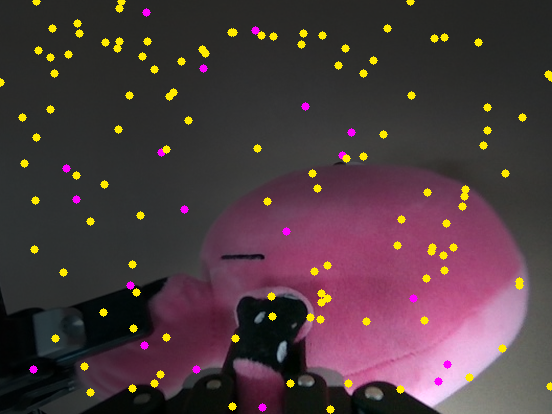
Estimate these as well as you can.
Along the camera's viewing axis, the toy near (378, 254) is 7.5 in out.
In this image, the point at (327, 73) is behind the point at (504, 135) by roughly 4.0 in.
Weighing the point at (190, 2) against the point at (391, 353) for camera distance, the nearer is the point at (391, 353).
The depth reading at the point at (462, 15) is 16.5 in.
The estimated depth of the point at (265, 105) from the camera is 23.2 in.
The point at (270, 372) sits 4.8 in from the camera.
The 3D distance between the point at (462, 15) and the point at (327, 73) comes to 6.7 in.
